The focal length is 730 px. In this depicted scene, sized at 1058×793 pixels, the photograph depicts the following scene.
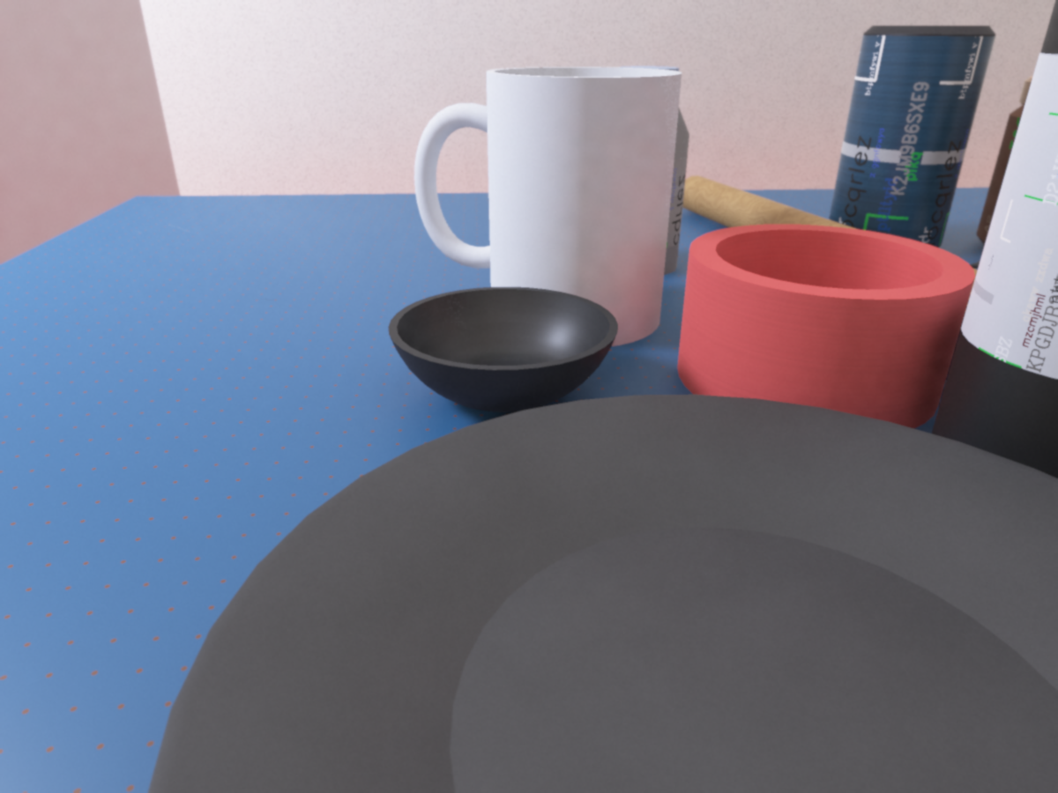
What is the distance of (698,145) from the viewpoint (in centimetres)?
71.0

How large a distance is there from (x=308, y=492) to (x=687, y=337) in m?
0.14

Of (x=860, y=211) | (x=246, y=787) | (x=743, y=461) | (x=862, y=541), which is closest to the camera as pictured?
(x=246, y=787)

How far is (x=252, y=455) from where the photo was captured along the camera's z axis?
23.0cm

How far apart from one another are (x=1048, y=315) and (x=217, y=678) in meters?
0.21

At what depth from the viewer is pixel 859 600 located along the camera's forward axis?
167mm

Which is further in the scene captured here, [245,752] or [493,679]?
[493,679]

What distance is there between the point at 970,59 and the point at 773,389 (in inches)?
10.65

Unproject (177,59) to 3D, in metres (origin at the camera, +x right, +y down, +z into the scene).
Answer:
(-0.309, -0.297, 0.646)

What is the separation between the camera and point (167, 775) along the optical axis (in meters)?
0.11

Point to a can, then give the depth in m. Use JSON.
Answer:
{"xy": [909, 128], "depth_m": 0.400}

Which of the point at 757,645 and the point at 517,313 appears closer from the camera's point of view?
the point at 757,645

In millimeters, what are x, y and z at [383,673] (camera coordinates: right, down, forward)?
(-28, 53, 141)

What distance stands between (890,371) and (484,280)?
21.7 cm

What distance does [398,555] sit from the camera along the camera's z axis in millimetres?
167

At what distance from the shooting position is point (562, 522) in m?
0.19

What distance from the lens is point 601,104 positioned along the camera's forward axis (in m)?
0.27

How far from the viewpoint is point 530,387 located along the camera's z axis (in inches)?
9.16
